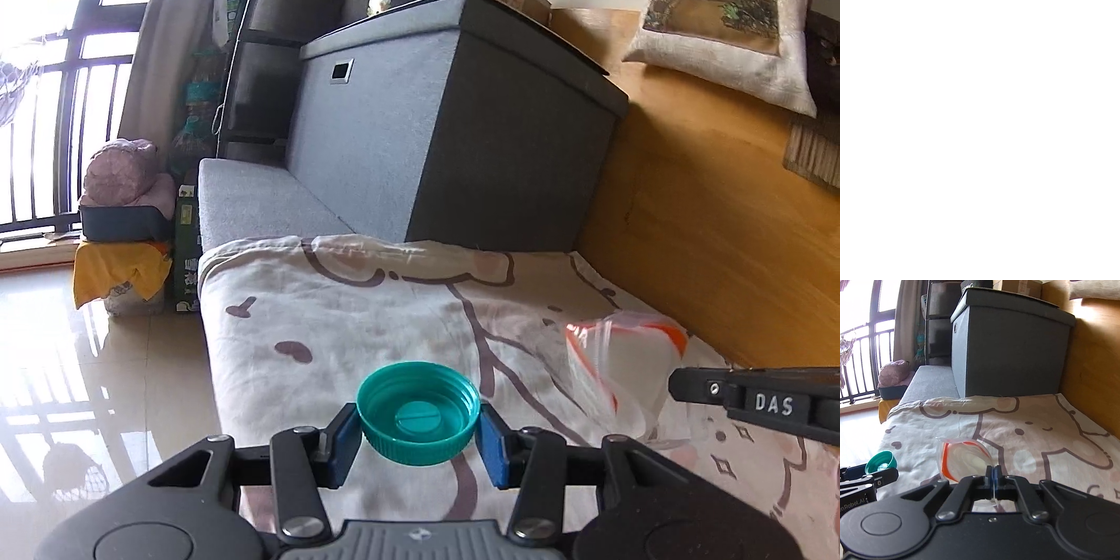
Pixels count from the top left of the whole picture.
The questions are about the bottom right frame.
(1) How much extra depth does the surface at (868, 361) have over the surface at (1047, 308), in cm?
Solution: The depth of the surface at (868, 361) exceeds that of the surface at (1047, 308) by 114 centimeters.
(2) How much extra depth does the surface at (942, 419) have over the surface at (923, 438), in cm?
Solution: The depth of the surface at (942, 419) exceeds that of the surface at (923, 438) by 7 centimeters.
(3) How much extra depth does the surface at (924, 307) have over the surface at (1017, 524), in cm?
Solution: The depth of the surface at (924, 307) exceeds that of the surface at (1017, 524) by 115 centimeters.
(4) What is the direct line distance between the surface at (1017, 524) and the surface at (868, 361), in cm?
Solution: The direct distance between the surface at (1017, 524) and the surface at (868, 361) works out to 215 centimeters.
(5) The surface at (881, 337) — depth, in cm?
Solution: The depth of the surface at (881, 337) is 140 centimeters.
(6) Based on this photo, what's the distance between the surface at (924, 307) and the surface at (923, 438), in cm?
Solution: The distance from the surface at (924, 307) to the surface at (923, 438) is 148 centimeters.
